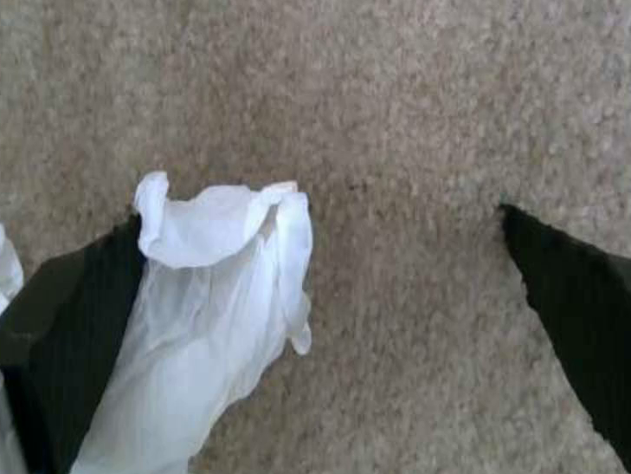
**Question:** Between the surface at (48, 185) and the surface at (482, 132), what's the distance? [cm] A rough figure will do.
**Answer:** 12

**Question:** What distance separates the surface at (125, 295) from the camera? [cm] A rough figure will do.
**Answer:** 10

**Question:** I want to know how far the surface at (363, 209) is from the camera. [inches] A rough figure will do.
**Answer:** 5

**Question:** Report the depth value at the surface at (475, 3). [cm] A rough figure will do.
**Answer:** 12

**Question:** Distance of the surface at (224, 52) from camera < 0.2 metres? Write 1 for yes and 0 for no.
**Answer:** 1

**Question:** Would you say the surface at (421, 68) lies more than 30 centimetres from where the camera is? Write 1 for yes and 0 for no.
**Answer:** 0

